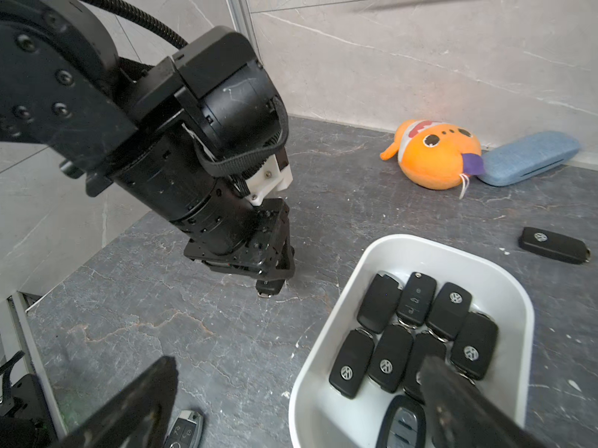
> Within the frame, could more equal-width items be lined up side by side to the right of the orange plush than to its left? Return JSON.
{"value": "no"}
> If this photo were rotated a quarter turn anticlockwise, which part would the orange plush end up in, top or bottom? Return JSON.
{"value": "top"}
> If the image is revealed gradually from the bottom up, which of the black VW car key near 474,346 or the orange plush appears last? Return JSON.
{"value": "the orange plush"}
